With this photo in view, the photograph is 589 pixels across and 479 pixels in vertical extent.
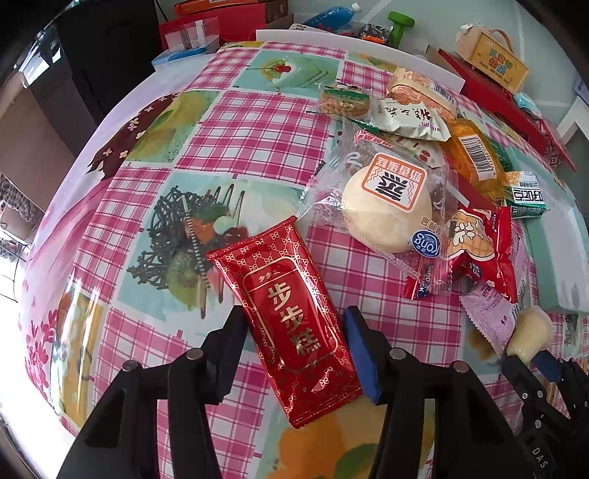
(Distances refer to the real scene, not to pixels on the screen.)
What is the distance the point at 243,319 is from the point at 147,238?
86 millimetres

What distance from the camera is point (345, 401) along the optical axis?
9.2 centimetres

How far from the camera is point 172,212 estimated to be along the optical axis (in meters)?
0.131

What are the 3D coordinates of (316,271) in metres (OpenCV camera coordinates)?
(0.012, 0.009, 0.112)

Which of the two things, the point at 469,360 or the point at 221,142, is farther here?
the point at 221,142

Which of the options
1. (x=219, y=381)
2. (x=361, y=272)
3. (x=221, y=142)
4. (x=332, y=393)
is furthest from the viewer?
(x=221, y=142)

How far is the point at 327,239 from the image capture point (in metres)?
0.127

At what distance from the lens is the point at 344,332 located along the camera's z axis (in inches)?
4.06

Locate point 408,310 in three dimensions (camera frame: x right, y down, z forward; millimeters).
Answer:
(64, 32, 113)

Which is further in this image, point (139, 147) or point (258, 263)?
point (139, 147)

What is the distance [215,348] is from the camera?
7.7 cm

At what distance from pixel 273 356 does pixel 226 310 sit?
0.112 ft

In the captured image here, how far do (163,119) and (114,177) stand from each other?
0.074 metres

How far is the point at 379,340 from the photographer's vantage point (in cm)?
8.3

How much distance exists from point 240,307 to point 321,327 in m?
0.040

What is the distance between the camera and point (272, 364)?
0.098 m

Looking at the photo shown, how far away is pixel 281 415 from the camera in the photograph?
0.304 ft

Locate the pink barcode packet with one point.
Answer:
(490, 313)
